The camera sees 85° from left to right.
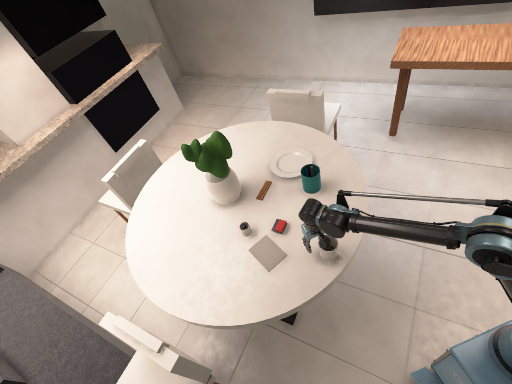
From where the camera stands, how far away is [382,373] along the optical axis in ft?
5.122

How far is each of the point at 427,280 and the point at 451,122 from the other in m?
1.651

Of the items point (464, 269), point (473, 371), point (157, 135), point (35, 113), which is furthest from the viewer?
point (157, 135)

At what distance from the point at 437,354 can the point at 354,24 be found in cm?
299.7

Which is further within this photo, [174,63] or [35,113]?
[174,63]

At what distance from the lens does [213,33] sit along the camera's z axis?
12.285 ft

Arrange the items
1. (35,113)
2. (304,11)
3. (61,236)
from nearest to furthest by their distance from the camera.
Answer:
(35,113) → (61,236) → (304,11)

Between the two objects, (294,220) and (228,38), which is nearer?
(294,220)

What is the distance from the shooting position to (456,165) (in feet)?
7.599

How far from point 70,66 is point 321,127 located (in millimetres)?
2290

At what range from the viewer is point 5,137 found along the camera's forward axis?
91.22 inches

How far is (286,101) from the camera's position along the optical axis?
6.743 feet

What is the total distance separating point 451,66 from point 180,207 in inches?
82.77

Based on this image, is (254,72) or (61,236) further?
(254,72)

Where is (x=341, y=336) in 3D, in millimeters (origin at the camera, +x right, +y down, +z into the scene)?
(529, 894, 1720)

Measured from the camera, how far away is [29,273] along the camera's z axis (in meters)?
2.583

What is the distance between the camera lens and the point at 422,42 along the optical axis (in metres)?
2.179

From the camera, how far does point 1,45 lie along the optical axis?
210.5 centimetres

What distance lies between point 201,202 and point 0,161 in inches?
73.28

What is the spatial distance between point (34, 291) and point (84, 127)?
62.24 inches

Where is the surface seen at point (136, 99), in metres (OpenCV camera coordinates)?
(-1.357, -1.050, 3.157)

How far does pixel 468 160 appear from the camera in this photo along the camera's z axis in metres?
2.321

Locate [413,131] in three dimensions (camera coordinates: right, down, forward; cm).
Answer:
(151.0, -58.0, 266.6)
